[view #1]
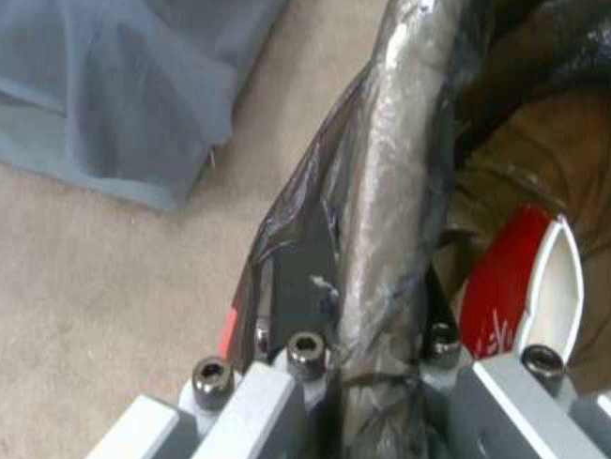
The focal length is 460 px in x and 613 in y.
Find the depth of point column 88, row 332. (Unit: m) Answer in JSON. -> {"value_m": 0.55}
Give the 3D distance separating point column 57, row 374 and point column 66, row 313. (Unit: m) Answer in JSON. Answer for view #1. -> {"value_m": 0.06}
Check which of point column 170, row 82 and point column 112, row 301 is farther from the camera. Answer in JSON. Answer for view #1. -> {"value": "point column 112, row 301"}
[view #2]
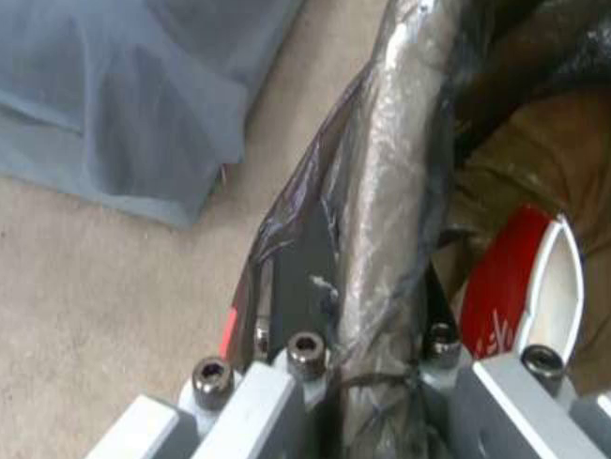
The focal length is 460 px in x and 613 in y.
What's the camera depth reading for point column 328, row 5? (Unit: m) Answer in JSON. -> {"value_m": 0.84}
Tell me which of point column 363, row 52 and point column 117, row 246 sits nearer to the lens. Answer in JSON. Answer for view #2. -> {"value": "point column 117, row 246"}
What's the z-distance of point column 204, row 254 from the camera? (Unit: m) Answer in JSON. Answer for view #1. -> {"value_m": 0.58}
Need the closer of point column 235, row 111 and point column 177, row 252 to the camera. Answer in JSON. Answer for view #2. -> {"value": "point column 235, row 111"}
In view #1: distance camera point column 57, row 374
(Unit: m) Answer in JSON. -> {"value_m": 0.53}
